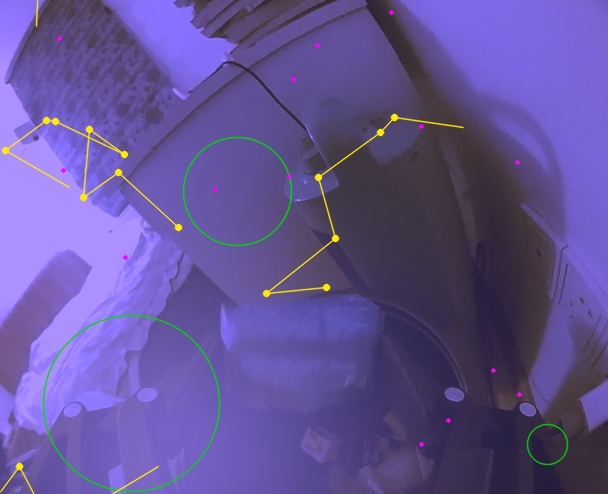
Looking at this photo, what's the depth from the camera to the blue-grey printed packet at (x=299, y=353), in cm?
roughly 9.3 cm
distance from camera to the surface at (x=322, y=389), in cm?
roughly 9.0 cm
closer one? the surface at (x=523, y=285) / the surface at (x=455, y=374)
the surface at (x=455, y=374)
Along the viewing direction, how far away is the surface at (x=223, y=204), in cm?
roughly 49.0 cm
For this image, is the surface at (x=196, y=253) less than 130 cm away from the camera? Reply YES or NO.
YES
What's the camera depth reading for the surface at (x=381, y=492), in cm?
roughly 24.0 cm
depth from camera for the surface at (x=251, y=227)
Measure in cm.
roughly 51.8 cm
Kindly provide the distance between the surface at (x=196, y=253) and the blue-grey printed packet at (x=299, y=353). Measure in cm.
roughly 52.8 cm
